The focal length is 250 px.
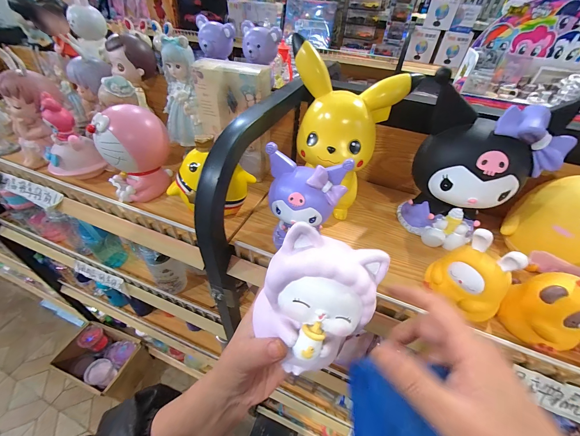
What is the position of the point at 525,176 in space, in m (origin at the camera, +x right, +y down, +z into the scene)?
(0.315, -0.055, 0.331)

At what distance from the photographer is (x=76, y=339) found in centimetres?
111.6

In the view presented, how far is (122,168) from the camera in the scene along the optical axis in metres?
0.400

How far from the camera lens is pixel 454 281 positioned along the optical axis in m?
0.307

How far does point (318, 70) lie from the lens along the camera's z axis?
355mm

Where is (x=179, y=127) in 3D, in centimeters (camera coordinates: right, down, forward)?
(-21.7, -17.8, 48.5)

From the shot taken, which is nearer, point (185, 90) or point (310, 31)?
point (185, 90)

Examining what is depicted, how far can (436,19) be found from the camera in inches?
50.80

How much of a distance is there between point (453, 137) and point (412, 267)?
0.629 ft

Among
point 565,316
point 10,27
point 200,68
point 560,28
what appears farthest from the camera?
point 560,28

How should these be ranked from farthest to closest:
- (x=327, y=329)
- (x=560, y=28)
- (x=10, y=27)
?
(x=560, y=28), (x=10, y=27), (x=327, y=329)

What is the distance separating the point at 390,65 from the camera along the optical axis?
1.362 meters

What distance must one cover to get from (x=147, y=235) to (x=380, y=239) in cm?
60.0

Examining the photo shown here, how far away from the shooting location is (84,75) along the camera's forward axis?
50.1cm

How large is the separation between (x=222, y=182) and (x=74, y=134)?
337 mm

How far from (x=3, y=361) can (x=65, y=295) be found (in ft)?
1.882

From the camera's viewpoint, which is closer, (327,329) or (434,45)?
(327,329)

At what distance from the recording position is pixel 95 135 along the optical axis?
0.363 meters

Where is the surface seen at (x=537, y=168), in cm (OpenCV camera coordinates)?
(31.9, -6.4, 31.9)

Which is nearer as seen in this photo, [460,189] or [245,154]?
[460,189]

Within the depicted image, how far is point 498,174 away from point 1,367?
1994 mm

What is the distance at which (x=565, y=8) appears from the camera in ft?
3.354

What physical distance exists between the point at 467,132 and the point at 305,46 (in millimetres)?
247
